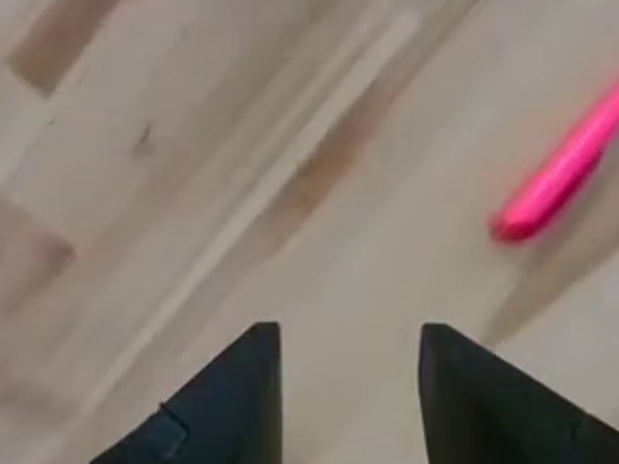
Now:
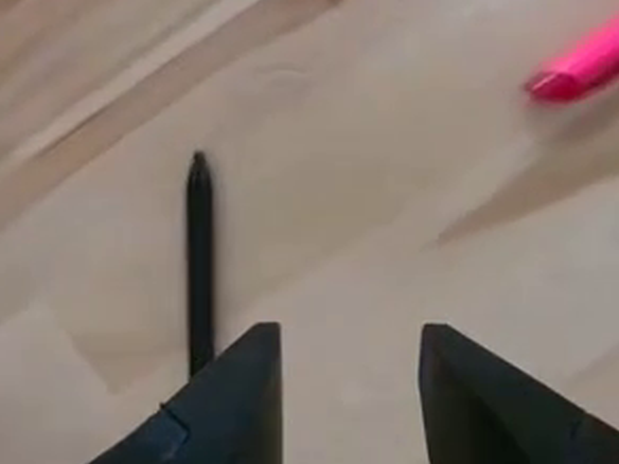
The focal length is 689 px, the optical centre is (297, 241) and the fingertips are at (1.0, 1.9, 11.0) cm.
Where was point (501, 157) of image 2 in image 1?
[487, 289]
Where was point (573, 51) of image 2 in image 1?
[526, 191]
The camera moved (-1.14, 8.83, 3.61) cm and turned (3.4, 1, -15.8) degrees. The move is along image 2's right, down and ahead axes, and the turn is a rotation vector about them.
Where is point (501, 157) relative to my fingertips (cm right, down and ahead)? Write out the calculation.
In image 1: (487, 289)
Lens distortion: small
Without the rotation = (487, 289) rotated by (-3.4, -1, 15.8) degrees = (450, 378)
Disparity in y = 378 - 157 = 221 px
Pixels from centre = 378 - 241 = 137 px
Depth = (focal length · move down - pixels from centre · move ahead) / disparity = (689 · 8.83 - 137 · 3.61) / 221 = (6083.87 - 494.57) / 221 = 5589.3 / 221 = 25.3 cm
Right of the camera = (x - centre x) · depth / focal length = (501 - 297) · 25.3 / 689 = 7.5 cm
Down from the camera = (y - centre y) · depth / focal length = (157 - 241) · 25.3 / 689 = -3.1 cm
From the fingertips = (right, down, depth) - fingertips = (7.5, -3.1, 25.3) - (1.0, 1.9, 11.0) = (6.5, -5.0, 14.3) cm
Between the fingers? no
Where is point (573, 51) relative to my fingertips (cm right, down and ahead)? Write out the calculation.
In image 1: (526, 191)
Lens distortion: small
Without the rotation = (526, 191) rotated by (-3.4, -1, 15.8) degrees = (512, 294)
Disparity in y = 294 - 51 = 243 px
Pixels from centre = 294 - 241 = 53 px
Depth = (focal length · move down - pixels from centre · move ahead) / disparity = (689 · 8.83 - 53 · 3.61) / 243 = (6083.87 - 191.33) / 243 = 5892.54 / 243 = 24.2 cm
Right of the camera = (x - centre x) · depth / focal length = (573 - 297) · 24.2 / 689 = 9.7 cm
Down from the camera = (y - centre y) · depth / focal length = (51 - 241) · 24.2 / 689 = -6.7 cm
From the fingertips = (right, down, depth) - fingertips = (9.7, -6.7, 24.2) - (1.0, 1.9, 11.0) = (8.7, -8.6, 13.2) cm
Between the fingers? no
